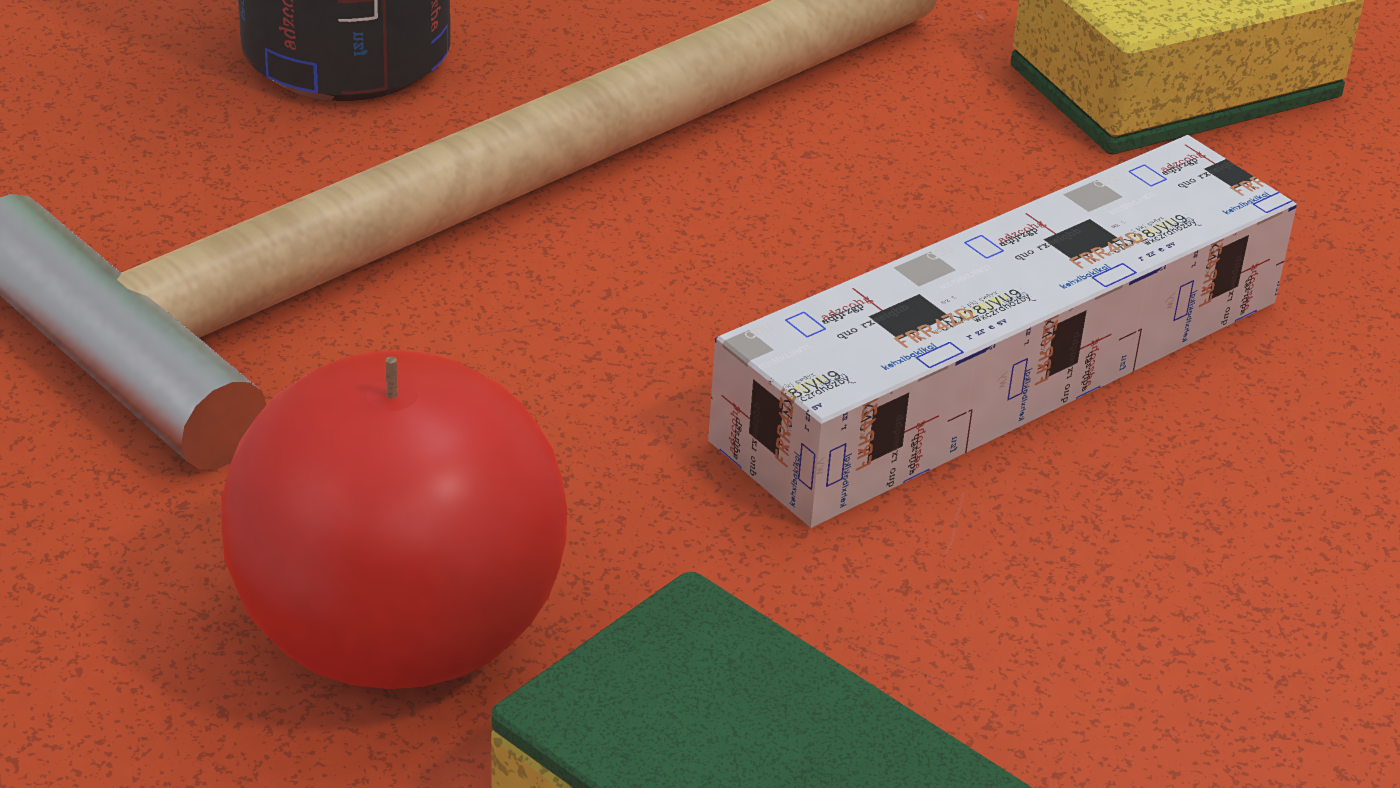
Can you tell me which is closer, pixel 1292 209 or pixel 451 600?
pixel 451 600

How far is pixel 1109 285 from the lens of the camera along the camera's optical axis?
744 mm

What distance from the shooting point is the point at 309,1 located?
83.7cm

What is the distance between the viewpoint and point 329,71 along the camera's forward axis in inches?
33.55

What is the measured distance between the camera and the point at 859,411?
0.699m

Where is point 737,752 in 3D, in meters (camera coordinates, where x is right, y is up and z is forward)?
(0.008, -0.080, 0.606)

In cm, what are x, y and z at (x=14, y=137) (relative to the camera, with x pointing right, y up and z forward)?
(-21.2, 7.9, 84.0)

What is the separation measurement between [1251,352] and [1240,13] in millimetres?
131

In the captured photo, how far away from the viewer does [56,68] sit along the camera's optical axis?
2.862 ft

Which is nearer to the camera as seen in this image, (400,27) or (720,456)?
(720,456)

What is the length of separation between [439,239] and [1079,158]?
0.206 m

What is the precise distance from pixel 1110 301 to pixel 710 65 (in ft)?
0.560

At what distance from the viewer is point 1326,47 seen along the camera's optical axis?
2.886 feet

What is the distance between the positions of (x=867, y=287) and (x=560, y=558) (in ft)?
0.452

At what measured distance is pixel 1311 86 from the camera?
2.912 feet

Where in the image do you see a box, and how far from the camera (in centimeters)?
[994,327], 72.6 centimeters

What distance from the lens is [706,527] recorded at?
71.2cm

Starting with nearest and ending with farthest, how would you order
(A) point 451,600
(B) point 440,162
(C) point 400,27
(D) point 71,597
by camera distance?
1. (A) point 451,600
2. (D) point 71,597
3. (B) point 440,162
4. (C) point 400,27
